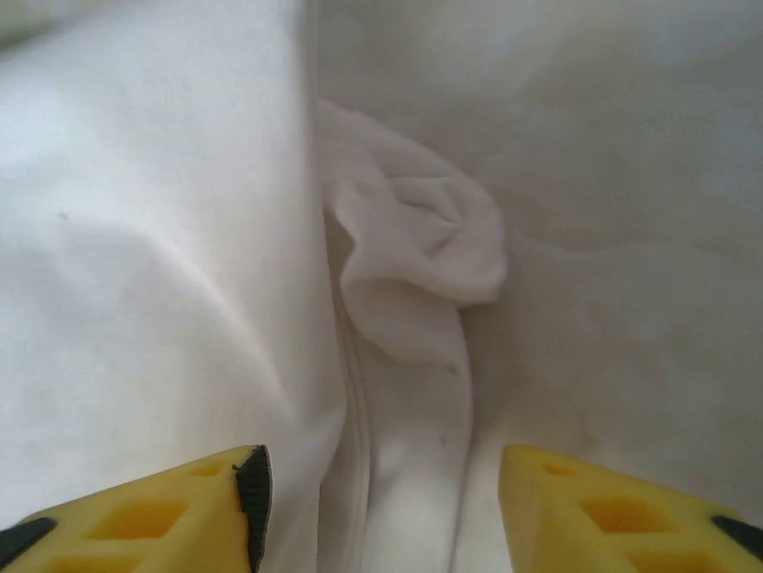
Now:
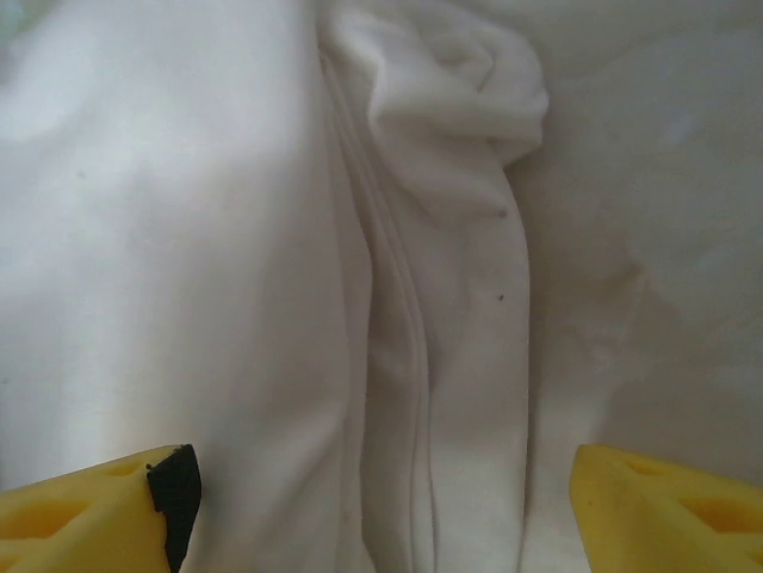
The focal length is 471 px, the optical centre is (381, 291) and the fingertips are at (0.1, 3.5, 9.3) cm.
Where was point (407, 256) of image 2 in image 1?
[367, 388]
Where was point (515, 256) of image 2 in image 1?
[463, 405]
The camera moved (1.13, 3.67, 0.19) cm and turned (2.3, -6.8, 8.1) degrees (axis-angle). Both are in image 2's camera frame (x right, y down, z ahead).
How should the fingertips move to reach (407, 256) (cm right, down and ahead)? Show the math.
Same point in image 1: (367, 388)
Lens distortion: small
Corrected for the turn = (367, 388) rotated by (-2.3, 6.8, -8.1) degrees = (438, 405)
Parallax in y = 405 - 256 = 149 px
Pixels from centre = 405 - 291 = 114 px
Depth = (focal length * move down - pixels from centre * move ahead) / parallax = (471 * 3.67 - 114 * 0.19) / 149 = (1728.57 - 21.66) / 149 = 1706.91 / 149 = 11.5 cm
Right of the camera = (x - centre x) * depth / focal length = (407 - 381) * 11.5 / 471 = 0.6 cm
Down from the camera = (y - centre y) * depth / focal length = (256 - 291) * 11.5 / 471 = -0.9 cm
From the fingertips = (right, down, depth) - fingertips = (0.6, -0.9, 11.5) - (0.1, 3.5, 9.3) = (0.5, -4.4, 2.2) cm
Is that point where the fingertips would close? no
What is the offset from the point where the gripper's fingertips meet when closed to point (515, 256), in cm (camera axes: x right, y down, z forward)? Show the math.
Same point in image 1: (463, 405)
Lens distortion: small
Corrected for the turn = (463, 405) rotated by (-2.3, 6.8, -8.1) degrees = (541, 412)
Parallax in y = 412 - 256 = 156 px
Pixels from centre = 412 - 291 = 121 px
Depth = (focal length * move down - pixels from centre * move ahead) / parallax = (471 * 3.67 - 121 * 0.19) / 156 = (1728.57 - 22.99) / 156 = 1705.58 / 156 = 10.9 cm
Right of the camera = (x - centre x) * depth / focal length = (515 - 381) * 10.9 / 471 = 3.1 cm
Down from the camera = (y - centre y) * depth / focal length = (256 - 291) * 10.9 / 471 = -0.8 cm
From the fingertips = (right, down, depth) - fingertips = (3.1, -0.8, 10.9) - (0.1, 3.5, 9.3) = (3.0, -4.3, 1.6) cm
Is that point where the fingertips would close? no
